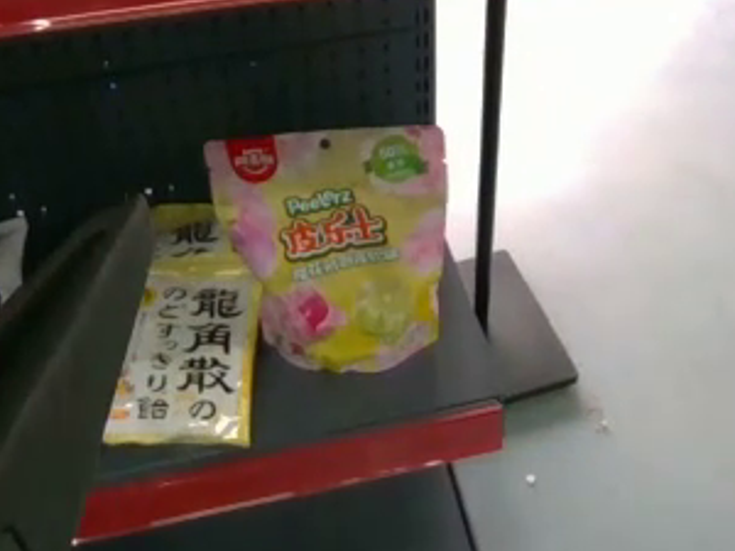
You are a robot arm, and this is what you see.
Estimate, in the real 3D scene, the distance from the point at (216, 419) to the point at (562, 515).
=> The distance is about 0.632m.
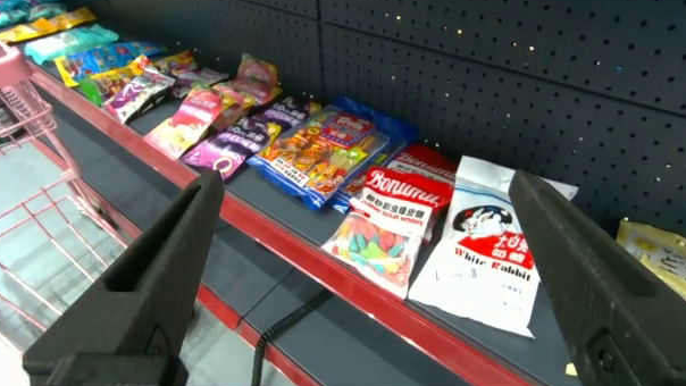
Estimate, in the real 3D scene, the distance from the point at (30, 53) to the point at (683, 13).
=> The distance is about 1.290m.
